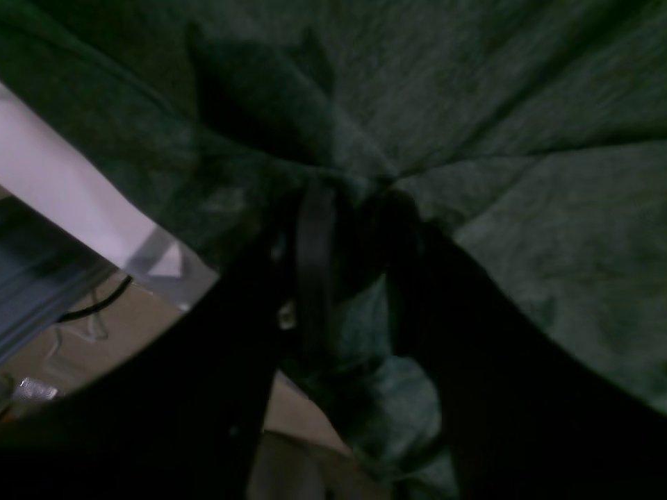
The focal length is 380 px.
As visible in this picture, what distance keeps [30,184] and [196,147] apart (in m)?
0.073

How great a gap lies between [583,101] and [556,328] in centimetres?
8.1

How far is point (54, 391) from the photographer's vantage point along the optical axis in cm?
157.2

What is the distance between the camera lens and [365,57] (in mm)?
104

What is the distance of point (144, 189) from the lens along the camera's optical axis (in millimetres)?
121

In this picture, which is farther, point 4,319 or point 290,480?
point 290,480

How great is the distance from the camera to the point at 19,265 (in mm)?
202

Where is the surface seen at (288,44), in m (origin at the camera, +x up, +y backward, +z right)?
(0.057, -0.106, -0.012)

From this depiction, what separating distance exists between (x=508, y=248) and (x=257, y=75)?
0.093 metres

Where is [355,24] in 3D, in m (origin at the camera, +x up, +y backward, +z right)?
(0.060, -0.101, 0.006)

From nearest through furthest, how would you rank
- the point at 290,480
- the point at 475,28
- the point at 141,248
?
the point at 475,28, the point at 141,248, the point at 290,480

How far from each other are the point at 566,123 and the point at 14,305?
9.60 inches

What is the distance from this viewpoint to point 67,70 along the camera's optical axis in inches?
4.23

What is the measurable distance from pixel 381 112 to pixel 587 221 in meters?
0.074

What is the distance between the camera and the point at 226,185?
11.7 cm

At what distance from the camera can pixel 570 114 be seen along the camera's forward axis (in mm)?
103

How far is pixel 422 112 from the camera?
10.8 cm

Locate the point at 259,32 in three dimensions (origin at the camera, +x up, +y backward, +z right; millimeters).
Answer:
(60, -106, -20)

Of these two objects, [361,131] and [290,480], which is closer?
[361,131]

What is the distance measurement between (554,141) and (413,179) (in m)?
0.042

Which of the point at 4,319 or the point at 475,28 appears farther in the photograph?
the point at 4,319

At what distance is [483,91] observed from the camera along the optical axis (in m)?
0.104

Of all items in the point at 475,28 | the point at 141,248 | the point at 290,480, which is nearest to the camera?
the point at 475,28
